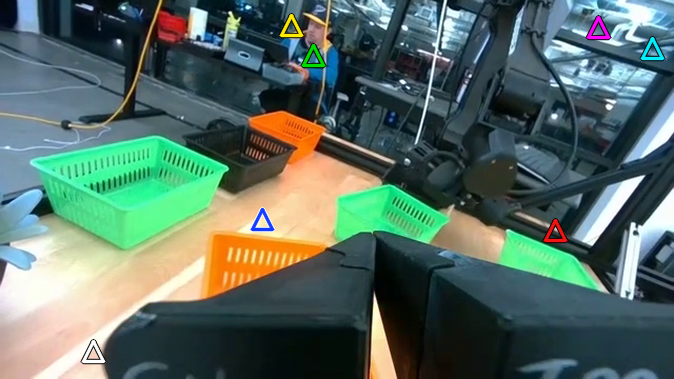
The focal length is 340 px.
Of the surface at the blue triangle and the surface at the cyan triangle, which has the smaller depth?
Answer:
The surface at the blue triangle
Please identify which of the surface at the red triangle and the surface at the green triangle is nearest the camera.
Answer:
The surface at the red triangle
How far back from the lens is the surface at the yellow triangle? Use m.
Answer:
Approximately 2.39 metres
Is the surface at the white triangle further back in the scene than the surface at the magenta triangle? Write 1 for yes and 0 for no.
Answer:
0
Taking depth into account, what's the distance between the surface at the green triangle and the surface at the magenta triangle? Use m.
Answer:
Approximately 2.22 metres
